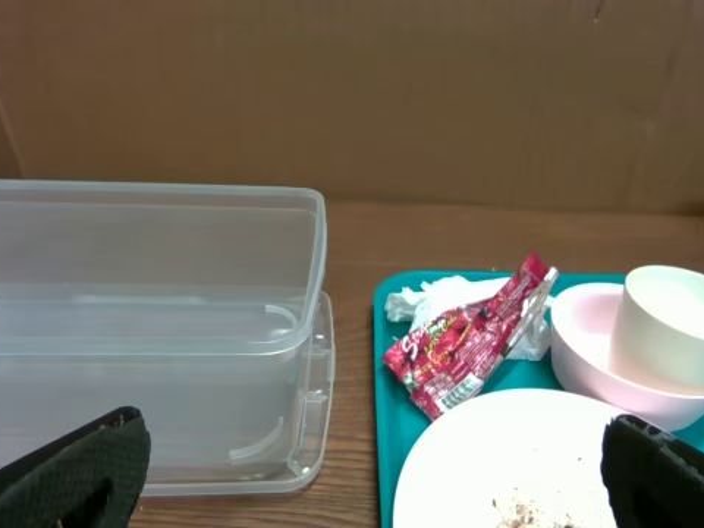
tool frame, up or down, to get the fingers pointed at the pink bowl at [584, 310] In gripper coordinates, the vertical direction toward the pink bowl at [584, 310] is down.
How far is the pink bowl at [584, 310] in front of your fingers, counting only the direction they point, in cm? In the gripper's forward direction, the gap from the tips to the pink bowl at [584, 310] measures 23.9 cm.
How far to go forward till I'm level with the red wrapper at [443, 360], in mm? The remaining forward travel before the fingers are even with the red wrapper at [443, 360] is 186 mm.
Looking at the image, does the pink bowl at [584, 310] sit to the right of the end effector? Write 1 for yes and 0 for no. 1
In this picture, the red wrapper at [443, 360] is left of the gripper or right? In this image, the red wrapper at [443, 360] sits on the gripper's right.
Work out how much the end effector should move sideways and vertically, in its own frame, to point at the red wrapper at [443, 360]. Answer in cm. To center the red wrapper at [443, 360] on the tool axis, the gripper moves 4.3 cm to the right and 12.3 cm down.
